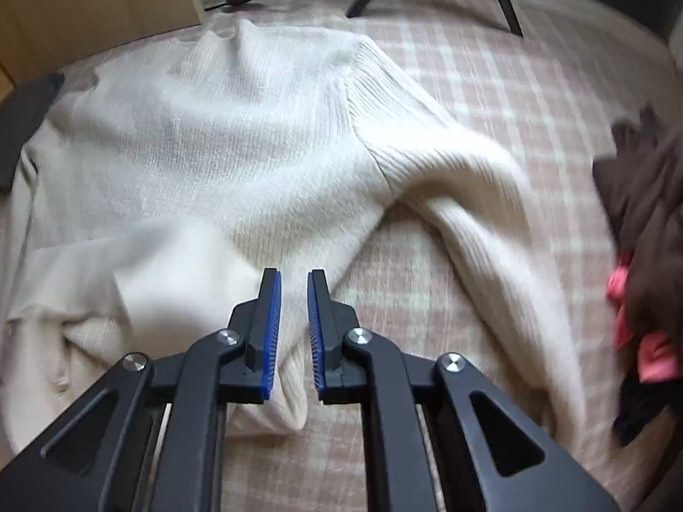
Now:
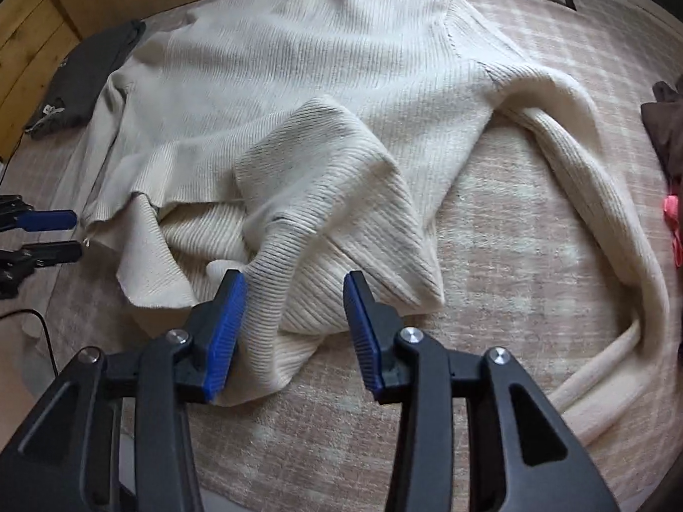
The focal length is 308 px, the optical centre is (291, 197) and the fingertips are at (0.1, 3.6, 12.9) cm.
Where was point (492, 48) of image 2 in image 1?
[403, 111]
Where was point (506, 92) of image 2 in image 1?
[401, 187]
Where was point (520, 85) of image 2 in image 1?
[422, 176]
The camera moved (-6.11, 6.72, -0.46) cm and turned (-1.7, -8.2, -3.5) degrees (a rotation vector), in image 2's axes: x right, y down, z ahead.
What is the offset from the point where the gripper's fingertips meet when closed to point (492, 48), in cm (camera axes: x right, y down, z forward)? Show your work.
In image 1: (403, 111)
Lens distortion: too large to triangulate
Depth by eye ~ 20.9 cm
Right of the camera ~ 18.1 cm
Down from the camera ~ -13.4 cm
Offset = (right, down, depth) - fingertips = (18.1, -13.4, 20.9) - (0.1, 3.6, 12.9) = (18.0, -17.0, 8.0) cm
Between the fingers? no
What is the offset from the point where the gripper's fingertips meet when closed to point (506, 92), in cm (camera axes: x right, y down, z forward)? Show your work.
In image 1: (401, 187)
Lens distortion: too large to triangulate
Depth by eye ~ 17.8 cm
Right of the camera ~ 16.0 cm
Down from the camera ~ -7.8 cm
Offset = (right, down, depth) - fingertips = (16.0, -7.8, 17.8) - (0.1, 3.6, 12.9) = (15.9, -11.4, 4.9) cm
Between the fingers? no
